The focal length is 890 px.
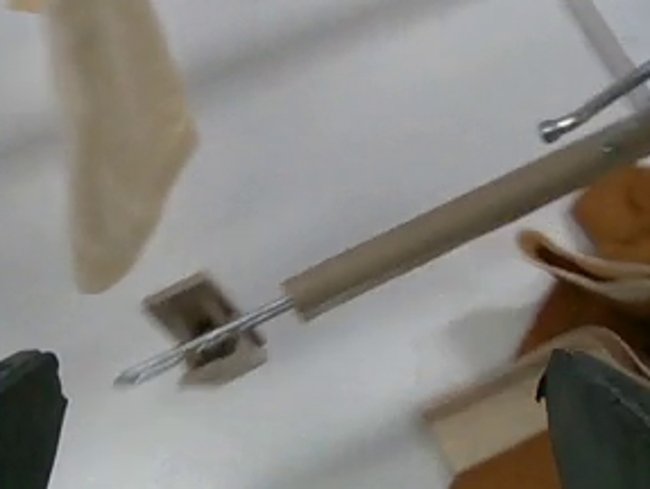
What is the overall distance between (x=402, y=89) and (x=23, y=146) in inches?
8.48

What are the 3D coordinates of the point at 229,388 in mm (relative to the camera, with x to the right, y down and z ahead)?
(-48, 72, 444)

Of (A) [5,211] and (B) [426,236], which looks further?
(A) [5,211]

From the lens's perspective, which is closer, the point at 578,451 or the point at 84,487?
the point at 578,451

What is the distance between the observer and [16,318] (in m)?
0.452

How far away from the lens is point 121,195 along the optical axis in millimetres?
302

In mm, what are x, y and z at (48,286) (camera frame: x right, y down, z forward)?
(-143, 22, 459)

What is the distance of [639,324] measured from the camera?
0.436 meters

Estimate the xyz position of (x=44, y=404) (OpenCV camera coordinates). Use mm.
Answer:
(-46, 26, 144)

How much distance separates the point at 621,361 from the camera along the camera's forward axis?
0.439m

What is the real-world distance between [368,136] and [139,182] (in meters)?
0.216

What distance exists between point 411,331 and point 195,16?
228 mm

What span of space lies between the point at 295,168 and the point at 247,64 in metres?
0.073

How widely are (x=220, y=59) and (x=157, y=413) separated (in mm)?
208

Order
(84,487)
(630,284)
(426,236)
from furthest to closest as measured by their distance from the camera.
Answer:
(84,487)
(630,284)
(426,236)

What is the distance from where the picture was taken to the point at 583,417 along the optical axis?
0.129 meters

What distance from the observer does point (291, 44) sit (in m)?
0.526

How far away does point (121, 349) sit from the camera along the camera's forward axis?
449 mm

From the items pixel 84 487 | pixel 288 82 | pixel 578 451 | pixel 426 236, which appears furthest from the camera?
pixel 288 82

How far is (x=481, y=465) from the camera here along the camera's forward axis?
1.418 feet

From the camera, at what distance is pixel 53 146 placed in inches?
19.33

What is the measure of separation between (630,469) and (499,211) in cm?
13.5
